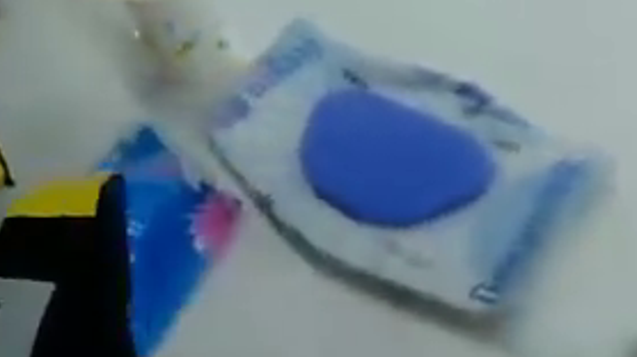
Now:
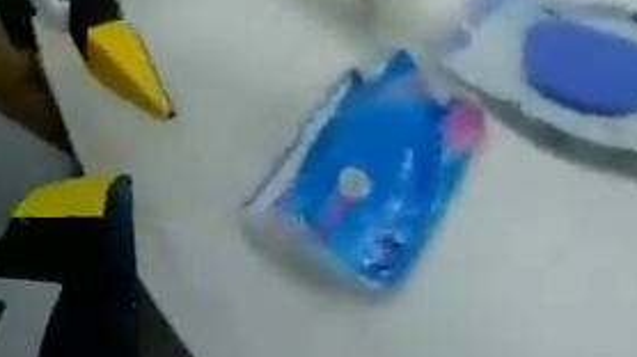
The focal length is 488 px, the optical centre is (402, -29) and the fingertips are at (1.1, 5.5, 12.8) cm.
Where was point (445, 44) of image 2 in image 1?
[222, 115]
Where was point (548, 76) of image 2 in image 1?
[321, 168]
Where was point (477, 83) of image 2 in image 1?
[242, 169]
